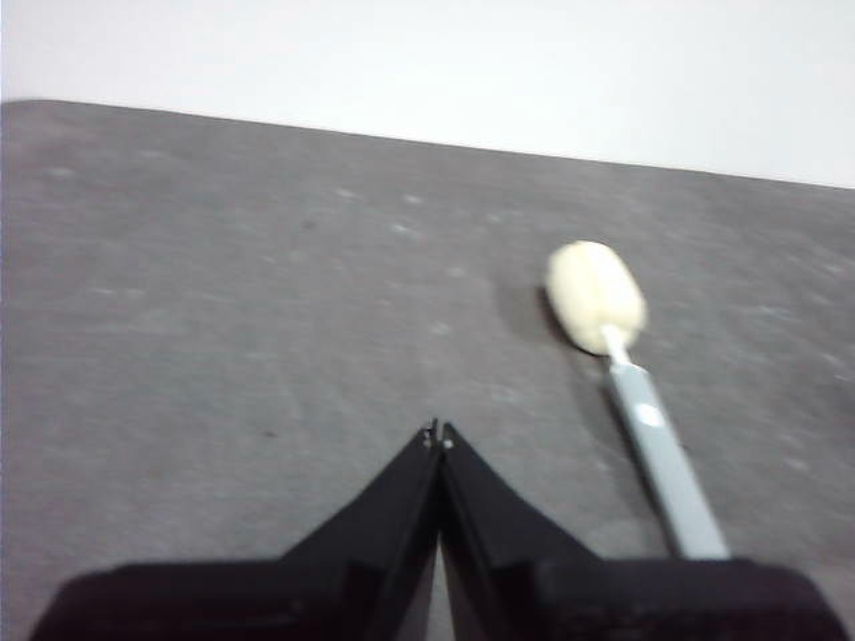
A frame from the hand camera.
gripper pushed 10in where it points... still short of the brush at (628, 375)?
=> no
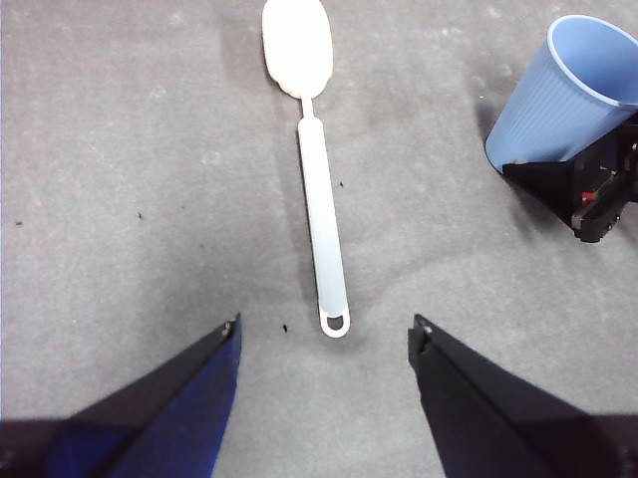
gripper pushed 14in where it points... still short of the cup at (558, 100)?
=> no
